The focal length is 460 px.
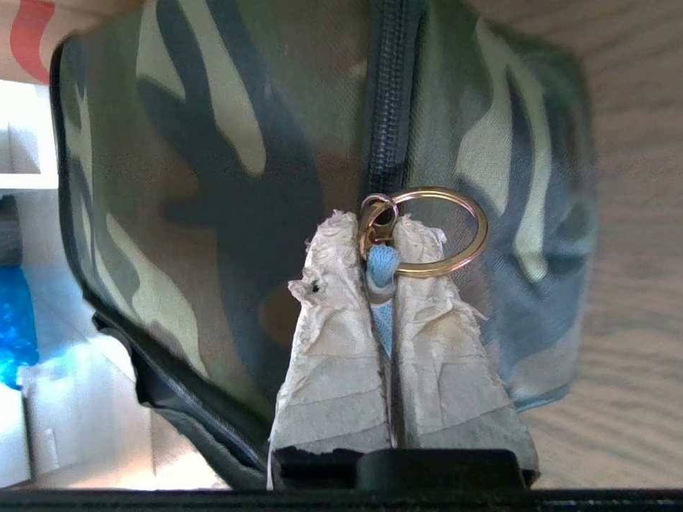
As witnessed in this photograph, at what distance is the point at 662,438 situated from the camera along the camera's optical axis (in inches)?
8.71

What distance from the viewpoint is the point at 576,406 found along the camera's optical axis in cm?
25.1

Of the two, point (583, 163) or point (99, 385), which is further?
point (99, 385)

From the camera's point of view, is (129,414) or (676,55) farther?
(129,414)

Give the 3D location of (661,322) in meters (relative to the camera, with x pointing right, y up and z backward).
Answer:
(0.152, -0.032, -0.218)

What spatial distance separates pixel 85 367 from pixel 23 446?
135.5cm

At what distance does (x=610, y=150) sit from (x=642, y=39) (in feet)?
0.168

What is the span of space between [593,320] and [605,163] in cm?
8.1

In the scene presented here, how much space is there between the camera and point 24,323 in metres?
1.679

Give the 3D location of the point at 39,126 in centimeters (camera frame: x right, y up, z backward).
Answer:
(-45.0, 19.2, -67.5)

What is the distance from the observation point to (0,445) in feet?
6.558

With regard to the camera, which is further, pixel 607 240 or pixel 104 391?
pixel 104 391

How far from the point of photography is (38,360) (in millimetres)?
1736

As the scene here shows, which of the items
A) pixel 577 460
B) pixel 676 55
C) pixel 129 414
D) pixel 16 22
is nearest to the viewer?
pixel 676 55

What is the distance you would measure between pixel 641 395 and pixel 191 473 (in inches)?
24.37

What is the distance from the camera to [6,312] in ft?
5.492

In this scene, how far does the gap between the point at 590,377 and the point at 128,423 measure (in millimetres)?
853

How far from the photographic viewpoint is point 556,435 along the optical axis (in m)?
0.261

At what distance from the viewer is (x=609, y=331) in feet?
0.773

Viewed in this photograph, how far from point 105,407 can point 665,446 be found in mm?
1038

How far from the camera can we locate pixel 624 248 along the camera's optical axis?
8.97 inches

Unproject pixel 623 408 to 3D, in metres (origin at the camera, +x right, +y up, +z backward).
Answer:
(0.144, -0.078, -0.233)

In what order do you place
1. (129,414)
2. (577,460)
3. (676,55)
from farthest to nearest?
(129,414) > (577,460) > (676,55)
